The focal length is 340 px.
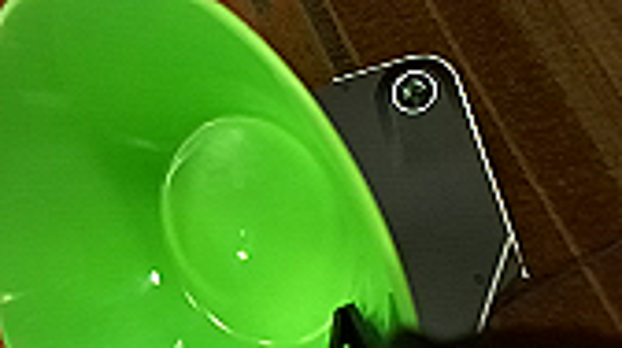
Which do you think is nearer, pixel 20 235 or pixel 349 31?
pixel 20 235

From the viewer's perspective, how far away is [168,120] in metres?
0.16

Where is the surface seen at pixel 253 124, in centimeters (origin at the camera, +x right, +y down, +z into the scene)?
(-2.7, -2.4, 15.8)

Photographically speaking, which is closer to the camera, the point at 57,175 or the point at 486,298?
the point at 57,175

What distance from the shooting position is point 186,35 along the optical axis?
0.12 meters

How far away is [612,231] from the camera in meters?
0.59

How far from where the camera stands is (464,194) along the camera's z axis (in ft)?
1.47

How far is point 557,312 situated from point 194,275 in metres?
0.71

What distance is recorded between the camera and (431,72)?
46.2 centimetres

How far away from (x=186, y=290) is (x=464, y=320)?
14.24 inches

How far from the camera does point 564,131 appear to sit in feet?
2.02

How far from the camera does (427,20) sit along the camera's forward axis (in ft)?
2.28

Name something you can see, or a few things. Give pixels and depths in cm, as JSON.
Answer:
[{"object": "lime green round plastic bowl", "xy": [175, 175], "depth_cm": 17.1}]

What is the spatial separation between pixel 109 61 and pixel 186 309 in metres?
0.12

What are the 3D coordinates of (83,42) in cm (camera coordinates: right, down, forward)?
(-8.6, -5.0, 12.7)

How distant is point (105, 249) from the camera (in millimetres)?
161

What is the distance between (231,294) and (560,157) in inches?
26.80

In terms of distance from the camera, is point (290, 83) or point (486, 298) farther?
point (486, 298)
